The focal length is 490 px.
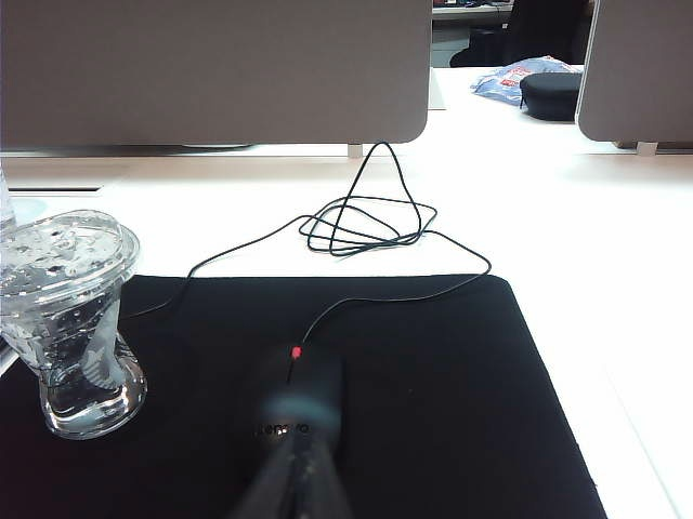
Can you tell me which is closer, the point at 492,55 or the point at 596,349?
the point at 596,349

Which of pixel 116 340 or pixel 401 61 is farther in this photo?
pixel 401 61

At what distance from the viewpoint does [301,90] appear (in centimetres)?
66.3

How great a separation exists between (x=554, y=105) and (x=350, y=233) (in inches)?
20.99

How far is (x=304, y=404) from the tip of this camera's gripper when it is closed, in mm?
168

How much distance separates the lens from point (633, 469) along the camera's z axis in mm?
257

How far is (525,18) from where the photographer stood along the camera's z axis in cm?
274.5

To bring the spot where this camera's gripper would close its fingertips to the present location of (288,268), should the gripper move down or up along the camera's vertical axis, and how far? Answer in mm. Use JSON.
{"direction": "up", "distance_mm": 27}

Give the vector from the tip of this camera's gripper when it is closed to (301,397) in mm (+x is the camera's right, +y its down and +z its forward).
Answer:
(-18, 37, 166)

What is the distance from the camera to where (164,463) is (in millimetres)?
266

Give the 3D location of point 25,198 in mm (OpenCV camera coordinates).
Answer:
(-410, -75, 619)

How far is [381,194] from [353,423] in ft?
1.169

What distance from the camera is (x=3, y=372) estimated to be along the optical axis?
0.333m

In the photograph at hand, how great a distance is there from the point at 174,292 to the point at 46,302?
19.2cm

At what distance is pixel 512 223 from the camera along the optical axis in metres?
0.512

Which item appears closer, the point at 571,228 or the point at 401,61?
the point at 571,228

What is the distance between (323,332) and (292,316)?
32 mm

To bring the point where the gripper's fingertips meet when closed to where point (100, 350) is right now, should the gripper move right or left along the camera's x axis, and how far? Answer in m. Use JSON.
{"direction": "left", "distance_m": 0.121}

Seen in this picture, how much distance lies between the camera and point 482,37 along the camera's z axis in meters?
3.259

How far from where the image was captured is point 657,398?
0.299 meters

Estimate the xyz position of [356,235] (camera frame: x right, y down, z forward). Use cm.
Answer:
(0.4, -2.3, 50.2)

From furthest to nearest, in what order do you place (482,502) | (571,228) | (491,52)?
(491,52) → (571,228) → (482,502)

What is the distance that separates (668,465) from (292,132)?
1.906ft

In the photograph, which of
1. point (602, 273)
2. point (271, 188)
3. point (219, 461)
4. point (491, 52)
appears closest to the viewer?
point (219, 461)

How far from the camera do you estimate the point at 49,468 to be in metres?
0.265

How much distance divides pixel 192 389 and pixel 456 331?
0.184m

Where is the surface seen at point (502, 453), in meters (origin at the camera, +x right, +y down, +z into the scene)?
(0.080, 0.105, 0.265)
